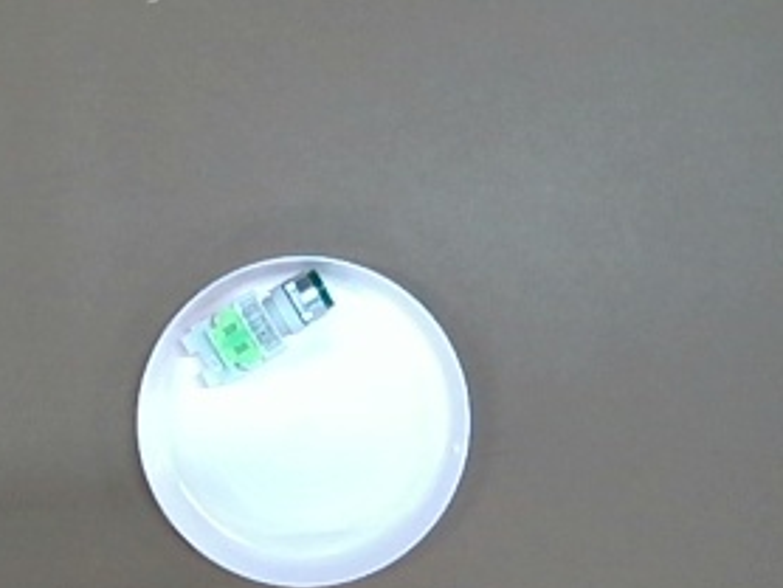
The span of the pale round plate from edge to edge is 18.4 centimeters.
